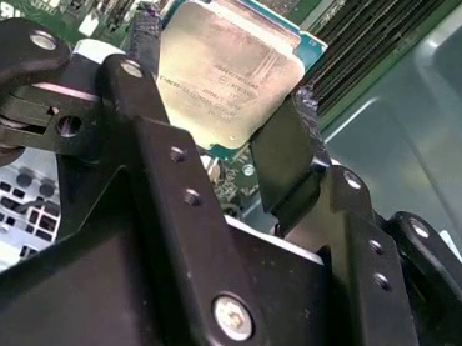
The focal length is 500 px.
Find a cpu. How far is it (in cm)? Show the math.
Pixel: (236, 53)
Edge pixels: (162, 27), (279, 105)
Span in the image = √((279 - 162)² + (105 - 27)²) = 141 px
Physical span ≈ 4.3 cm
Distance = focal length · physical span / span in the image = 500 · 4.3 / 141 = 15.2 cm
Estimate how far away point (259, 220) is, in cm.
30.8
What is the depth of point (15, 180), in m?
0.337
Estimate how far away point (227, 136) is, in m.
0.158
